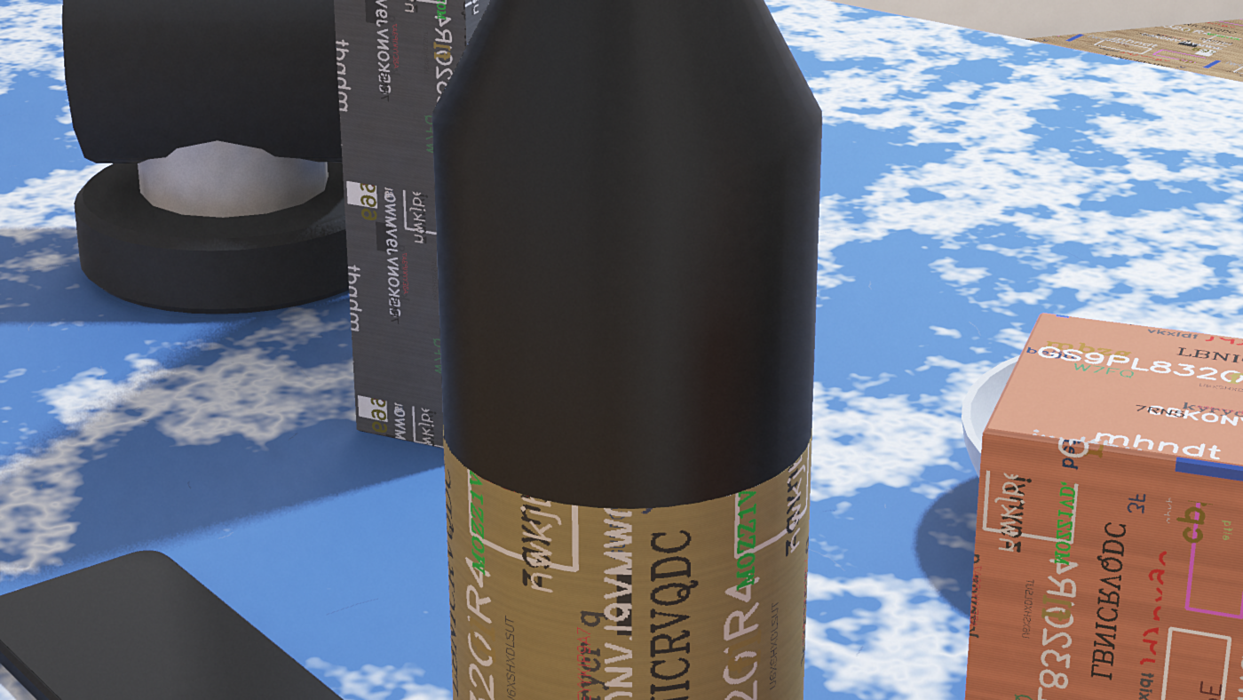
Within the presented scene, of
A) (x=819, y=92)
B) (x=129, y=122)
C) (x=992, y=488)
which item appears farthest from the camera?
(x=819, y=92)

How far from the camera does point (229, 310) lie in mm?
1017

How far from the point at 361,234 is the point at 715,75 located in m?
0.40

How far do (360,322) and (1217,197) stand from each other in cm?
47.2

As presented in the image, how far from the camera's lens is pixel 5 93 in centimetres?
130.7

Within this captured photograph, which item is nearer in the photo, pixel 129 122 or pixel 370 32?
pixel 370 32

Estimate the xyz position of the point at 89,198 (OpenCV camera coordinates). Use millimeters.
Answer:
(-238, -68, 1052)

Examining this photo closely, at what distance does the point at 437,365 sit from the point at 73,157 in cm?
40.1

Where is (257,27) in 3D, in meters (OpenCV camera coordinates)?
(-0.153, -0.135, 0.987)

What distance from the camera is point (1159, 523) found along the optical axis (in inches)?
16.76

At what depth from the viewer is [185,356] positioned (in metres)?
0.98

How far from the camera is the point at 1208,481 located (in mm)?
419

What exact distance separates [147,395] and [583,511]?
45.8cm

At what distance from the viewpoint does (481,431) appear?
1.742ft

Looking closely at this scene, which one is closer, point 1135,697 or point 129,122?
point 1135,697

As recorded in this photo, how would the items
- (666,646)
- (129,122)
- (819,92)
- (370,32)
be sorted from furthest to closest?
(819,92), (129,122), (370,32), (666,646)

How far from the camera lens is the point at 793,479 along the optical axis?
0.54 metres

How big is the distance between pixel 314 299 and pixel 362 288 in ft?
0.49

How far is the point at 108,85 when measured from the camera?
99.2 cm

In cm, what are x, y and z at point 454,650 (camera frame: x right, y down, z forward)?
(-4.1, 7.3, 57.5)

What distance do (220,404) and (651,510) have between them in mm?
446

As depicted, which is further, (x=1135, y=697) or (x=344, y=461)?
(x=344, y=461)

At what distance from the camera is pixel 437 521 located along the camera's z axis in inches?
33.31
